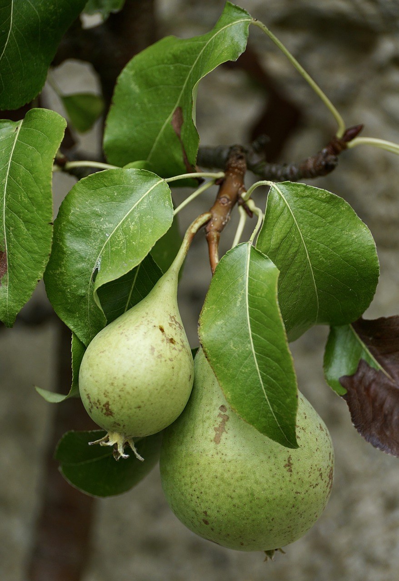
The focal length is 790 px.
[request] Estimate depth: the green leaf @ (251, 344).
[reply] 269 millimetres
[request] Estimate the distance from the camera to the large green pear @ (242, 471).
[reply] 273 millimetres
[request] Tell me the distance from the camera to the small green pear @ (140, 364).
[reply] 266 millimetres
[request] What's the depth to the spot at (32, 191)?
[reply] 286 millimetres
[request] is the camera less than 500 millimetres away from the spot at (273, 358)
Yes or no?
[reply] yes
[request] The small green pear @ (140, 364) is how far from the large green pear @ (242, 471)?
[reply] 52 millimetres
